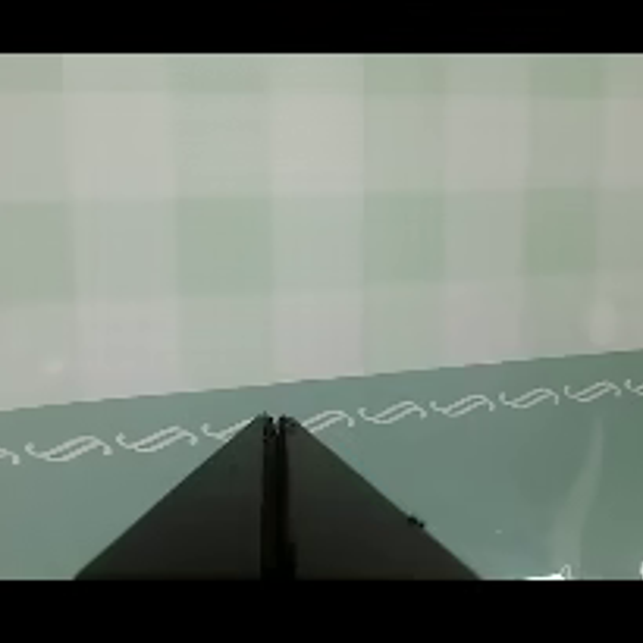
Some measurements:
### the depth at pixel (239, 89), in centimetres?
Close to 29.4 centimetres.

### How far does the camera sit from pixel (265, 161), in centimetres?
The camera is 30.1 centimetres from pixel (265, 161).

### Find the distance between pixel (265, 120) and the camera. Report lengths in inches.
Maybe 11.8 inches.

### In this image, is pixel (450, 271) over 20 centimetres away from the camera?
Yes

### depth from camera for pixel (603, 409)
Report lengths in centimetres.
I'd estimate 37.3 centimetres.

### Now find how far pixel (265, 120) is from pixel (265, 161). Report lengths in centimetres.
Straight line: 1.6 centimetres.

